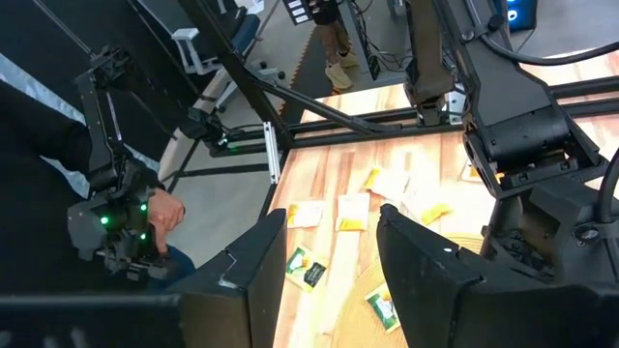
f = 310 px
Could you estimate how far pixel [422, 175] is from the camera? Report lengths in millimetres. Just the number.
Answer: 621
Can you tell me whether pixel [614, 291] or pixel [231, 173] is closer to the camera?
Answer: pixel [614, 291]
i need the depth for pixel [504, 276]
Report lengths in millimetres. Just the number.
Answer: 61
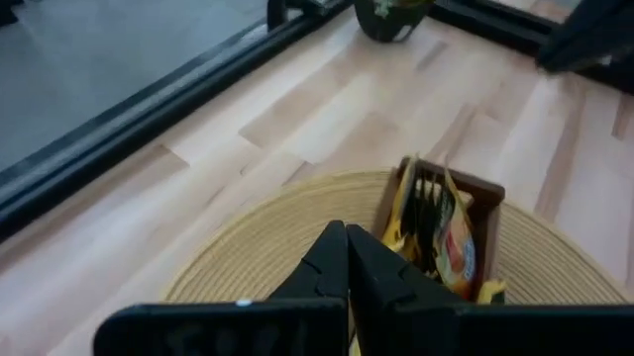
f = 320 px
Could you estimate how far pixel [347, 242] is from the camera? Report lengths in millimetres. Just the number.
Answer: 88
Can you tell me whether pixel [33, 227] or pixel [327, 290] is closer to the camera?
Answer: pixel [327, 290]
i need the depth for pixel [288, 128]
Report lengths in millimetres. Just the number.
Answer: 320
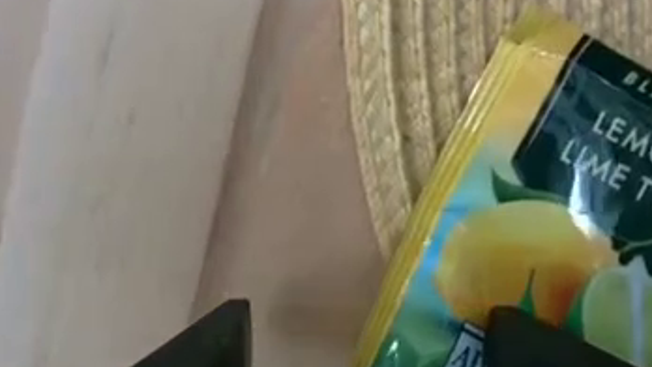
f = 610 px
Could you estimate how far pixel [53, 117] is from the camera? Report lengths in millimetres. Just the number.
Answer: 106
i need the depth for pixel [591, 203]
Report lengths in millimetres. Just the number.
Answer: 98
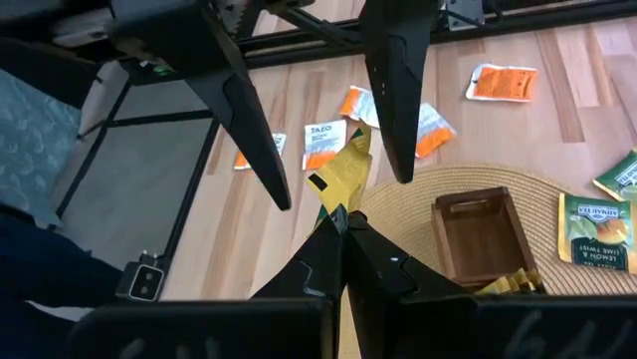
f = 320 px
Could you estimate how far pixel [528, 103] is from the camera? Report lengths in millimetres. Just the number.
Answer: 427
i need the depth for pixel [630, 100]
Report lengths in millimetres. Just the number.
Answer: 388
